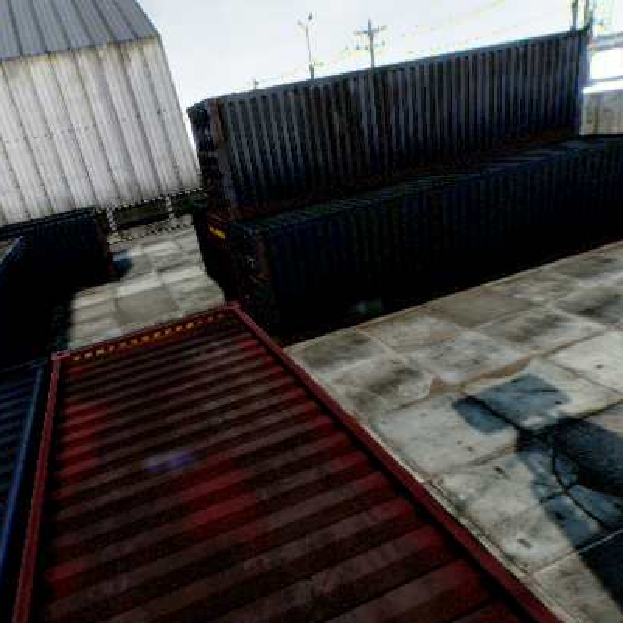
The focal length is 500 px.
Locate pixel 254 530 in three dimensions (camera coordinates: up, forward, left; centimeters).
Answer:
(-143, 306, 38)

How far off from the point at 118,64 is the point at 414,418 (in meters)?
33.8

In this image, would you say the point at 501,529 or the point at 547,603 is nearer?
the point at 547,603

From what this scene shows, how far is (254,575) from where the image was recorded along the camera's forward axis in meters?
2.72

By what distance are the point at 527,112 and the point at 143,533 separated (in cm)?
1765

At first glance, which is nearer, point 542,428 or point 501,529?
point 501,529

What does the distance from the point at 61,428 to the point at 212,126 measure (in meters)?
10.3

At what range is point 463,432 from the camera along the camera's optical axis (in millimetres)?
8417

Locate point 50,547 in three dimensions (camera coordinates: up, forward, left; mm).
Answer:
(-1633, 3154, 1806)

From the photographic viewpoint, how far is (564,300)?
12905 millimetres

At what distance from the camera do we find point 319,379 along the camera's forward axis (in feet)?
35.9

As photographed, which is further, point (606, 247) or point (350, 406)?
point (606, 247)

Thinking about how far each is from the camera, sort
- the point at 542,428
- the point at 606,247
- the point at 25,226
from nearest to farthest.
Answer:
the point at 542,428 → the point at 606,247 → the point at 25,226

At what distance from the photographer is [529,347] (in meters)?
10.9

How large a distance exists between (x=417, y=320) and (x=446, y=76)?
7.42 metres

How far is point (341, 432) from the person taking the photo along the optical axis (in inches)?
156

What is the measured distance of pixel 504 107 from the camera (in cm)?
1662

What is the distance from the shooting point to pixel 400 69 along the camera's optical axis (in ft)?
49.0

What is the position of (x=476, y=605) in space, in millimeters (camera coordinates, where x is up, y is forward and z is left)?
(-1492, 2404, -832)

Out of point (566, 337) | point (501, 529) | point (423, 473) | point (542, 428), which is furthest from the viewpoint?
point (566, 337)

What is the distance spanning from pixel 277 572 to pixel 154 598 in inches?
28.7

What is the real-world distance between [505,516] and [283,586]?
4.94 m

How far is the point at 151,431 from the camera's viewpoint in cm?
443
